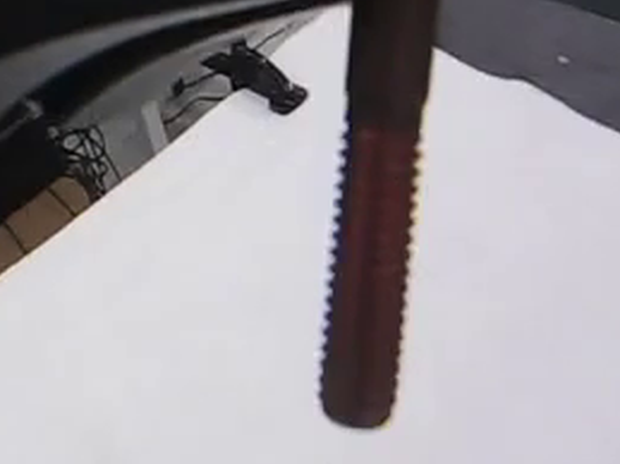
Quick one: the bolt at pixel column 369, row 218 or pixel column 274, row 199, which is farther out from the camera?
pixel column 274, row 199
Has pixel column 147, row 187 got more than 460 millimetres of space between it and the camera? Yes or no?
yes
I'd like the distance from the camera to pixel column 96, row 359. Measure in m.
0.515
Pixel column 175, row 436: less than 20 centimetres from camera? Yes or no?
no
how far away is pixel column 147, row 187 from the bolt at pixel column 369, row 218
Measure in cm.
52.6
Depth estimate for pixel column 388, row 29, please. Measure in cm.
10.2
